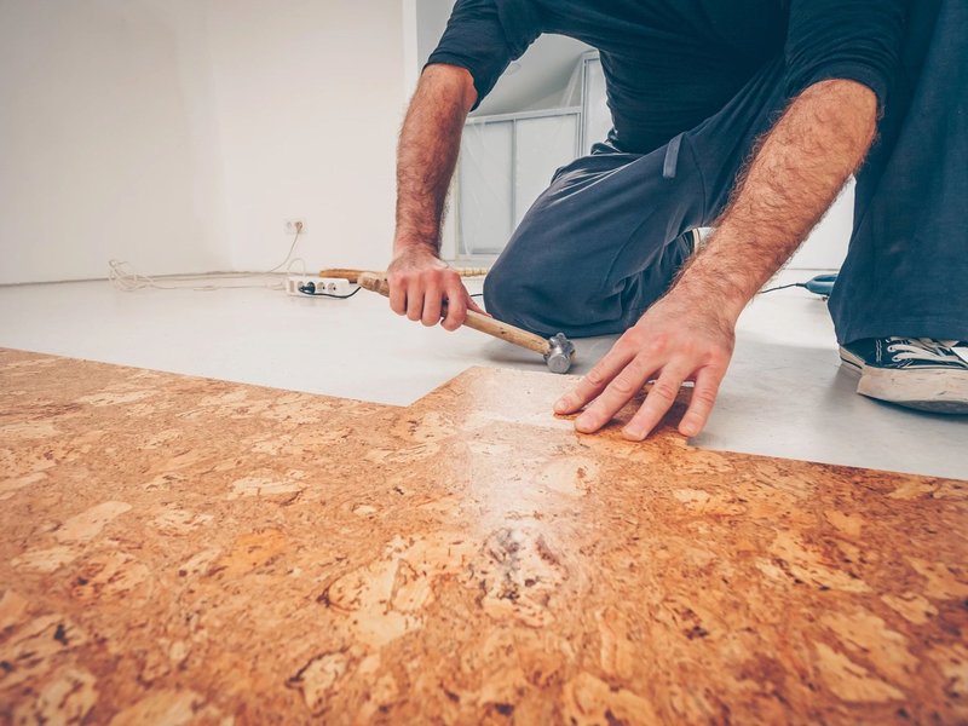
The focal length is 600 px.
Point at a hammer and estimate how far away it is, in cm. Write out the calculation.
Pixel: (495, 328)
Opposite edges: (357, 277), (572, 357)
Span in pixels = sqrt((572 - 357)**2 + (357 - 277)**2) = 229 px
True span ~ 27.0 cm
Depth = focal length * true span / span in pixels = 600 * 27.0 / 229 = 70.7 cm
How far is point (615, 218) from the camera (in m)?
0.82
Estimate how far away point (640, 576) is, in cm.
32.3
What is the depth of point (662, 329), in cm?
47.6
